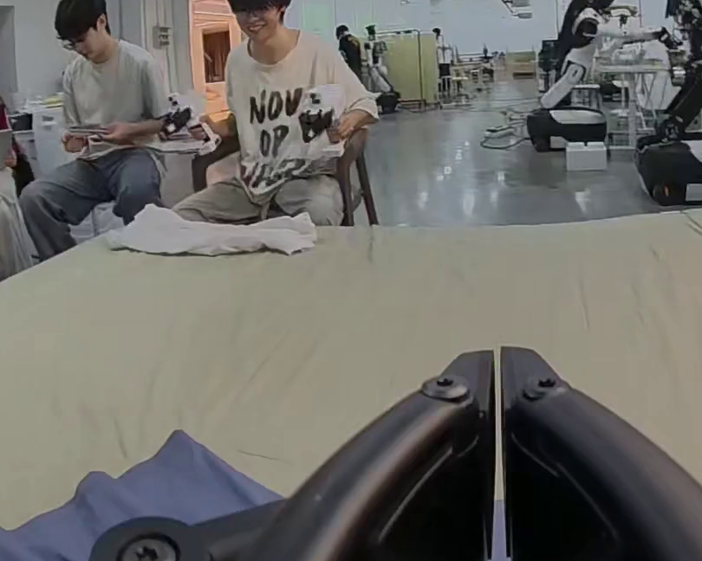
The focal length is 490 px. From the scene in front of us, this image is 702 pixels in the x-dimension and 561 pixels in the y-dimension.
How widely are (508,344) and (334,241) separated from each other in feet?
1.99

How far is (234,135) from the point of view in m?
1.70

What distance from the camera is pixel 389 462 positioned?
77 mm

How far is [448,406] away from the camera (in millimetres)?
88

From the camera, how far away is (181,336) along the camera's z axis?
0.85 m

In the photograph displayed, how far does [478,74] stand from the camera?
6.55 metres

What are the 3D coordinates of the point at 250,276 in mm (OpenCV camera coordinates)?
(-214, -2, 1064)

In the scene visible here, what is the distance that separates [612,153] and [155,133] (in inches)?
126.42

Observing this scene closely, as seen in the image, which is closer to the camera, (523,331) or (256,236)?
(523,331)

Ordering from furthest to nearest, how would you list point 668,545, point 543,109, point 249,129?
1. point 543,109
2. point 249,129
3. point 668,545

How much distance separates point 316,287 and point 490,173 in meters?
2.95

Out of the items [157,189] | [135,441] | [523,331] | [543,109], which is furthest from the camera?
[543,109]

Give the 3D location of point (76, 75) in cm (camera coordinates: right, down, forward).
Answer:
(-122.5, -74.3, 183.0)

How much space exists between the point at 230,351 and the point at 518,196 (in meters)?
2.58

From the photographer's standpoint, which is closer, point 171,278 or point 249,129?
point 171,278

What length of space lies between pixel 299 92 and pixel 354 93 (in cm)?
17.3

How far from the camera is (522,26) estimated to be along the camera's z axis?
625.1cm

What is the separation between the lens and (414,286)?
35.99 inches

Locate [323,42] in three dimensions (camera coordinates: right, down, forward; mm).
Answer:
(-117, -738, 1455)

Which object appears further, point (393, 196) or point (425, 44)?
point (425, 44)

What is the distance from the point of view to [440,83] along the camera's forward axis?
6.77m

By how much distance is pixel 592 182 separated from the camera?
9.502 feet

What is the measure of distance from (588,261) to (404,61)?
6.73m
